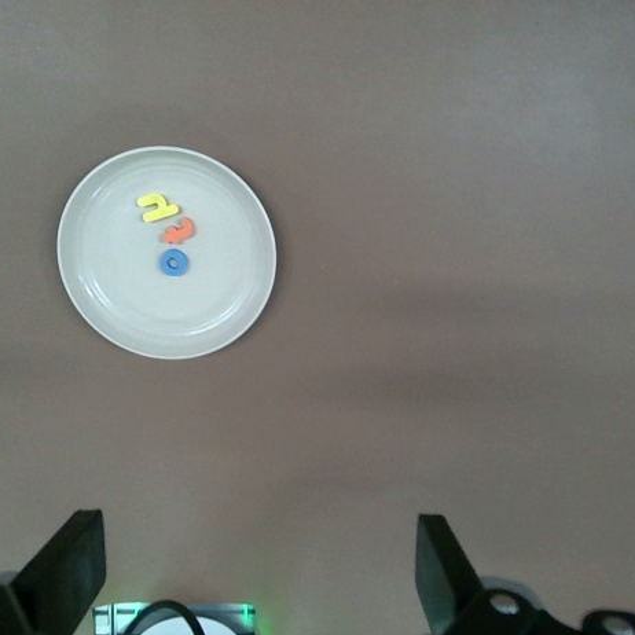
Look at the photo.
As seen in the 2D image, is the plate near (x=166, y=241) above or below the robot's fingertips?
above

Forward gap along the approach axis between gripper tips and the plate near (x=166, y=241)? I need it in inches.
13.9

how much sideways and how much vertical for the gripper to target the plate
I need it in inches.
left 4.4, up 4.2

